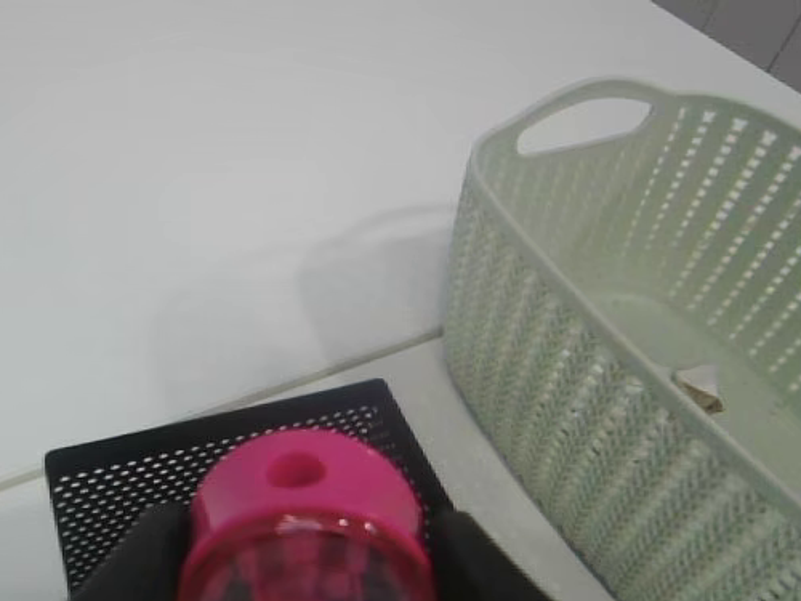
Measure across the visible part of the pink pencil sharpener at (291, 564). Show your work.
Actual size ≈ 3.1 cm
Opposite edges: (185, 567), (428, 562)
Apparent size = sqrt((428 - 185)^2 + (567 - 562)^2) = 243 px
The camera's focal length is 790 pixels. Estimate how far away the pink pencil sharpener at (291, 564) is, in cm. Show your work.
Depth = focal length * actual size / apparent size = 790 * 3.1 / 243 = 10.1 cm
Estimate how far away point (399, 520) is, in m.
0.10
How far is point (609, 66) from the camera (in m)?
0.53
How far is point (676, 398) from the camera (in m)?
0.20
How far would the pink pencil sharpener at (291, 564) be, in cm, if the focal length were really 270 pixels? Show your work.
Depth = focal length * actual size / apparent size = 270 * 3.1 / 243 = 3.4 cm
